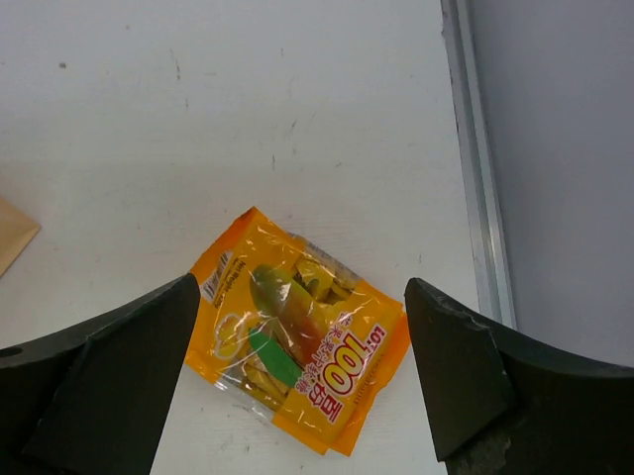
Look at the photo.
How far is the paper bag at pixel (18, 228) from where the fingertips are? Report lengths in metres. Estimated at 0.322 m.
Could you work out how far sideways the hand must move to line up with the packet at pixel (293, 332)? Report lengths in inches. I'd say 0.5 in left.
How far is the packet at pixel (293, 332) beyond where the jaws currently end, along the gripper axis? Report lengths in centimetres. Around 5.5 cm to go.
